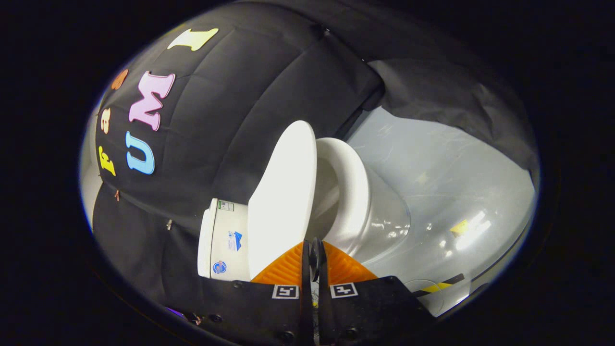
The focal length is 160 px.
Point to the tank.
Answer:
(224, 240)

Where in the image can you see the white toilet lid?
(283, 192)

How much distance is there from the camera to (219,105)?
448 millimetres

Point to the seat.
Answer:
(352,192)

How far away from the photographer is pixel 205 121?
0.469 m

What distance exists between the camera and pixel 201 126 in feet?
1.565

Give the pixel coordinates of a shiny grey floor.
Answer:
[457,192]
